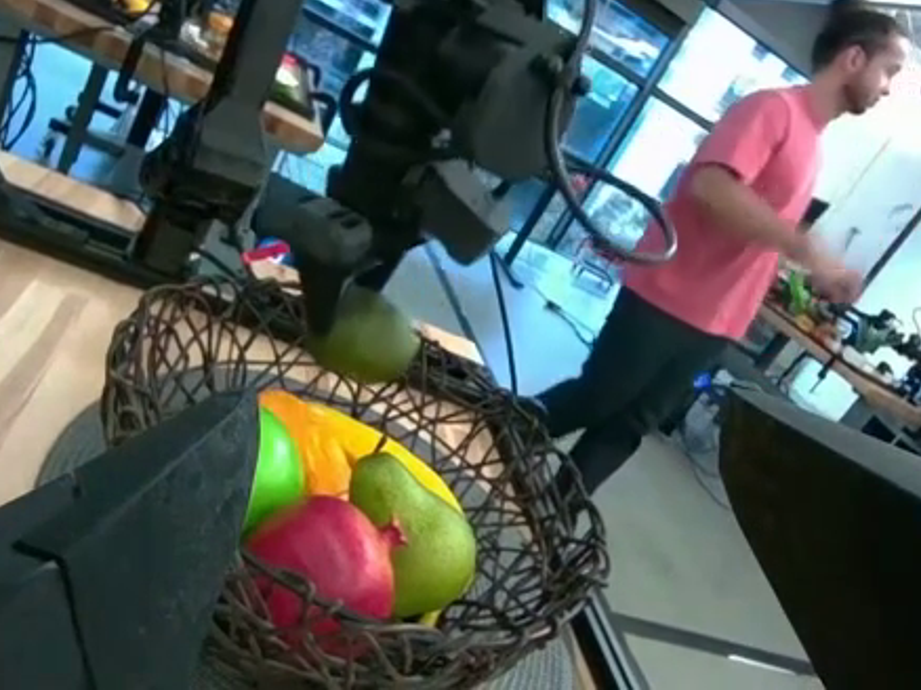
Q1. Which word, left or right, makes 'the pomegranate @ (318,541) is not to the ___ of the gripper' false from the camera's view?
A1. Left.

Q2. Hooking the green apple @ (280,472) and towing it rightward across the picture would take it which way, toward the centre or away from the centre?
A2. Toward the centre.

Q3. As the camera sees it, are both 'the gripper isn't right of the pomegranate @ (318,541)' and 'the pomegranate @ (318,541) isn't left of the gripper' true?
A3. No.

Q4. Which way should the camera pan to bring the green apple @ (280,472) to the centre of the view, right or left?
A4. Left.

